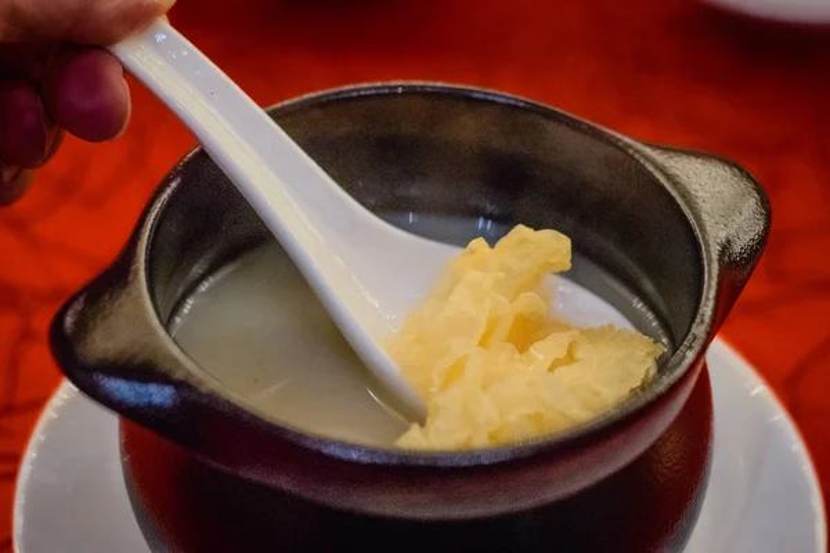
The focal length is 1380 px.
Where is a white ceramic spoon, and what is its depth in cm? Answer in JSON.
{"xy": [296, 203], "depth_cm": 30.5}
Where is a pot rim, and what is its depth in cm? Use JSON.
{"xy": [498, 452], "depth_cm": 22.3}
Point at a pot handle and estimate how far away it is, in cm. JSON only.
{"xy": [126, 353], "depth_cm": 23.5}
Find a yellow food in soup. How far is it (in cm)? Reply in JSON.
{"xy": [511, 350], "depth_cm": 27.6}
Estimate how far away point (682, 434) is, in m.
0.26
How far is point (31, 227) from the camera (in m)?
0.41
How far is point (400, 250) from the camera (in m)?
0.32
